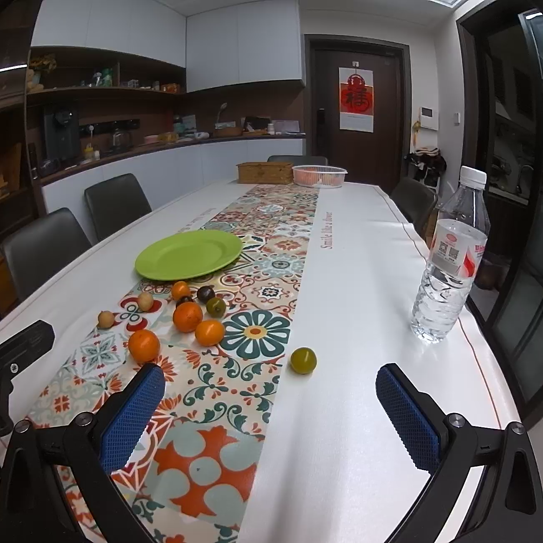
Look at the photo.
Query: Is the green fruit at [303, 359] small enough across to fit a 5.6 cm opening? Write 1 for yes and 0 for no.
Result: 1
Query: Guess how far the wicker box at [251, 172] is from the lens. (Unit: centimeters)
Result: 115.8 cm
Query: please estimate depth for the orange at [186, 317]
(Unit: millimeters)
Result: 311 mm
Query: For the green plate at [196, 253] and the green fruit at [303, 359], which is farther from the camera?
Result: the green plate
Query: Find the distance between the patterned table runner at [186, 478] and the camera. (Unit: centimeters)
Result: 16.9 cm
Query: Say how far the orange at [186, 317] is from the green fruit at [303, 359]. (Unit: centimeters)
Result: 15.2 cm
